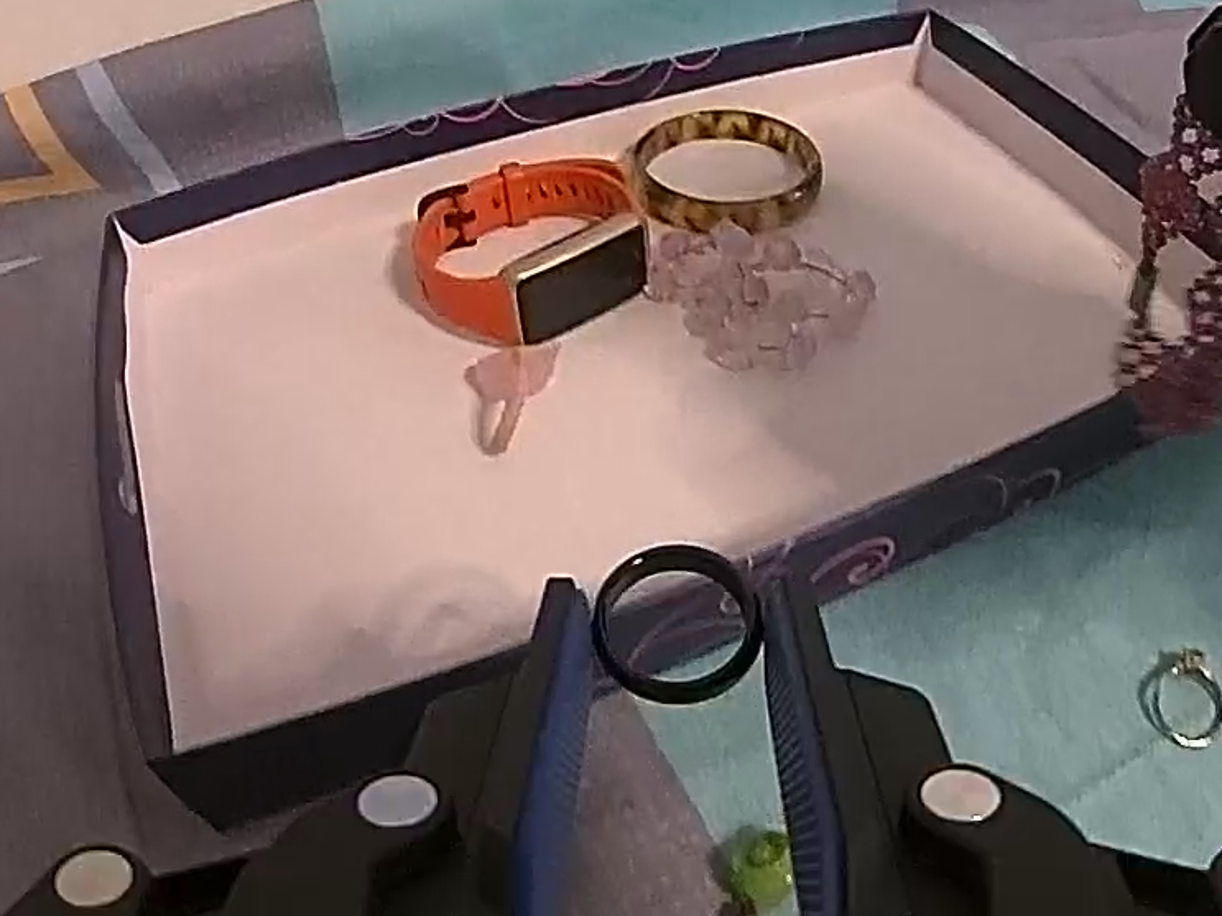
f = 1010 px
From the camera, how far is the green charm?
roughly 15.9 cm
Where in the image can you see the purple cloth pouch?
can't see any purple cloth pouch
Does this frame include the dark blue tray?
yep
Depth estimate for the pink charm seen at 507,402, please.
roughly 24.8 cm
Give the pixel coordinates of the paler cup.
not found
